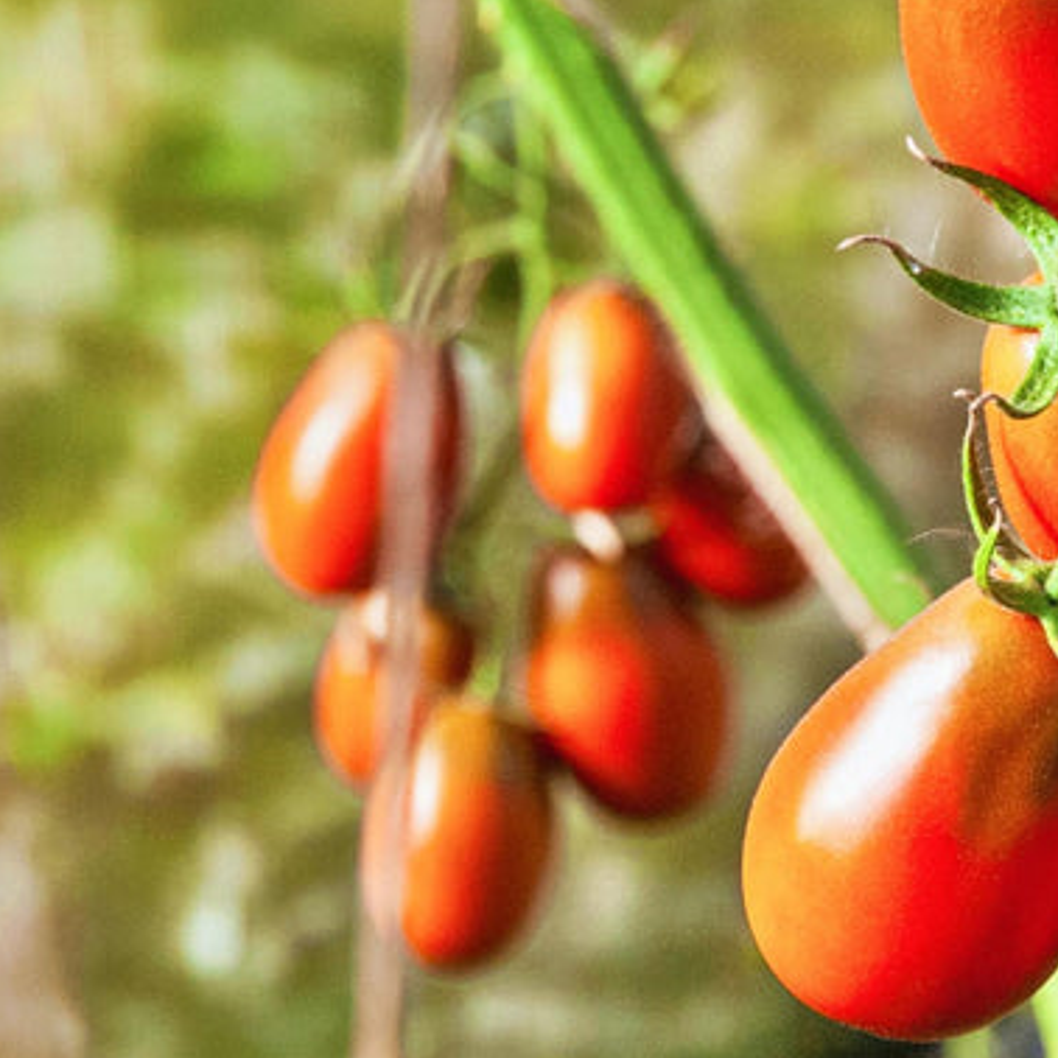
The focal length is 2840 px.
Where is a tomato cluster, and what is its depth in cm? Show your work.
Position in the image: (577, 628)
Edges: (466, 964), (572, 292)
Span in the image = √((572 - 466)² + (964 - 292)²) = 680 px
Physical span ≈ 13.3 cm
Depth = focal length × physical span / span in the image = 2840 × 13.3 / 680 = 55.5 cm
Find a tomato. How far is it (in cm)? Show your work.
Position in the image: (936, 824)
Edges: (835, 1014), (1037, 622)
Span in the image = √((1037 - 835)² + (1014 - 622)²) = 441 px
Physical span ≈ 5.0 cm
Depth = focal length × physical span / span in the image = 2840 × 5.0 / 441 = 32.2 cm
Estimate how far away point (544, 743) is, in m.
0.569
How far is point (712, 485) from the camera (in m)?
0.563
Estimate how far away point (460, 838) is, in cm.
54.1
